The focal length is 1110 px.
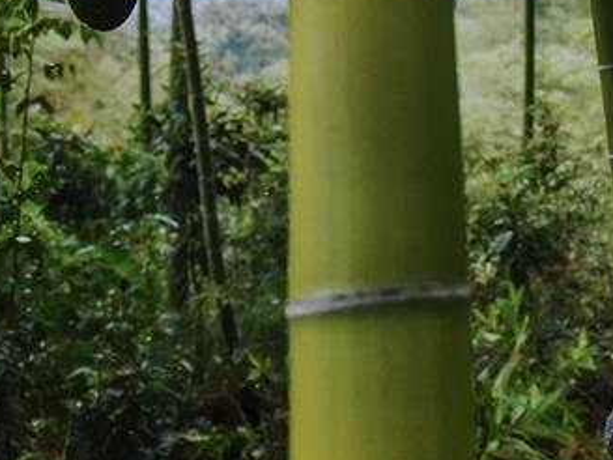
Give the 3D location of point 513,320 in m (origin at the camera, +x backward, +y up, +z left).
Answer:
(-4.60, -0.38, -0.86)

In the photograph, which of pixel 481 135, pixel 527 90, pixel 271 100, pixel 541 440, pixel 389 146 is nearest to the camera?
pixel 389 146

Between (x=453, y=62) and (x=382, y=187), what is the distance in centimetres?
9

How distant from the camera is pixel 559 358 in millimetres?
4237

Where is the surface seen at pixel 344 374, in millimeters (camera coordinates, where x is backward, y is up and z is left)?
(-619, -78, -22)

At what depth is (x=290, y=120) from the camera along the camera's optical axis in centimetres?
65

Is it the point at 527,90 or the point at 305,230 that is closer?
the point at 305,230

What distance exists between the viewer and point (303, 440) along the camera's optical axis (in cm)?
63

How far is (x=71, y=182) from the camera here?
15.3 ft

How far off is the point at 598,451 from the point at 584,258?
148 cm

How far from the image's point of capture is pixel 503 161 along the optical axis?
20.1 feet

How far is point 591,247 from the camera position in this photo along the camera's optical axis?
17.1 feet

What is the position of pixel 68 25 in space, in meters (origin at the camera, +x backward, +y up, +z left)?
(-3.19, 0.57, 0.64)

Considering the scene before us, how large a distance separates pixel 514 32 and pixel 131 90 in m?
6.51

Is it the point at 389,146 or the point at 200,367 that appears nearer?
the point at 389,146

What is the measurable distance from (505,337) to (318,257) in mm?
4014

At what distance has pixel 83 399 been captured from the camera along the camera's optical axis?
11.8 ft

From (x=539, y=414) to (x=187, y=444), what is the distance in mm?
1194

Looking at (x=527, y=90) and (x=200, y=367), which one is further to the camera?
(x=527, y=90)

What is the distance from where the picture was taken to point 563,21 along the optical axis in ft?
58.9

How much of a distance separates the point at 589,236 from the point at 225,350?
6.24 ft

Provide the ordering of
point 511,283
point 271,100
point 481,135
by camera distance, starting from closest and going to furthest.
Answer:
point 511,283, point 271,100, point 481,135

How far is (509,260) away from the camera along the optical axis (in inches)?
194
